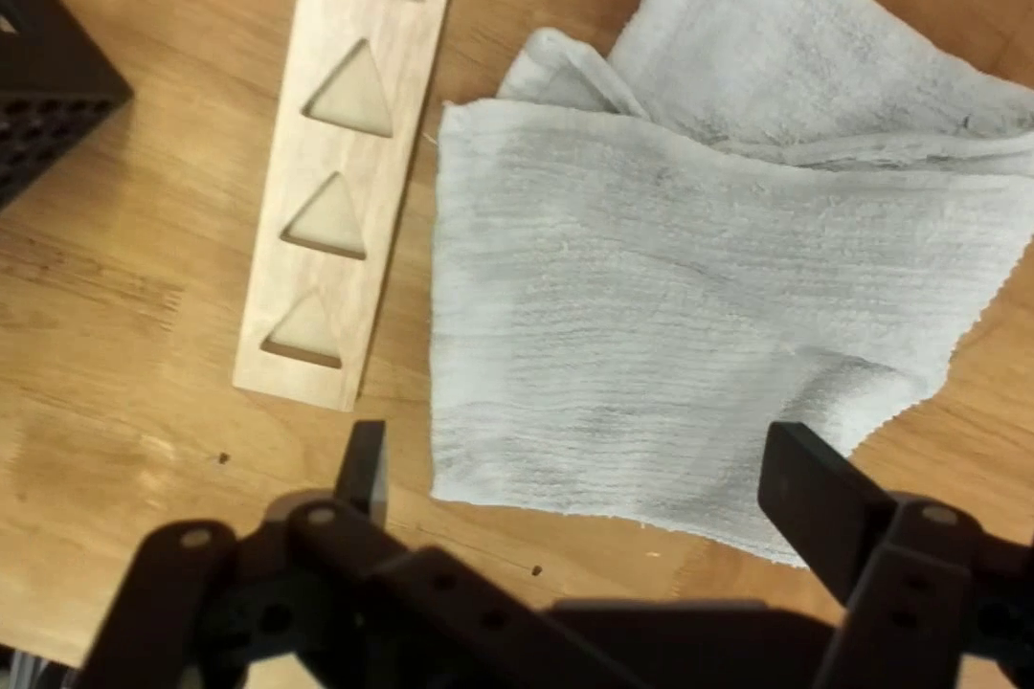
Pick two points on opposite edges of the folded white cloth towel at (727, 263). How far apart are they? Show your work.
Physical size ≈ 21.4 cm
Opposite edges: (437, 209), (982, 311)
Size in pixels = √((982 - 437)² + (311 - 209)²) = 554 px
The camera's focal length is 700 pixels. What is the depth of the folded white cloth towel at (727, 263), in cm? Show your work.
Depth = focal length · physical size / size in pixels = 700 · 21.4 / 554 = 27.0 cm
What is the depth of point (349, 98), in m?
0.270
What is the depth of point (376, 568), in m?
0.094
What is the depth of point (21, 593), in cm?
36.4
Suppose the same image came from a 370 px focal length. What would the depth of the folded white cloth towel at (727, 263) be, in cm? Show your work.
Depth = focal length · physical size / size in pixels = 370 · 21.4 / 554 = 14.3 cm
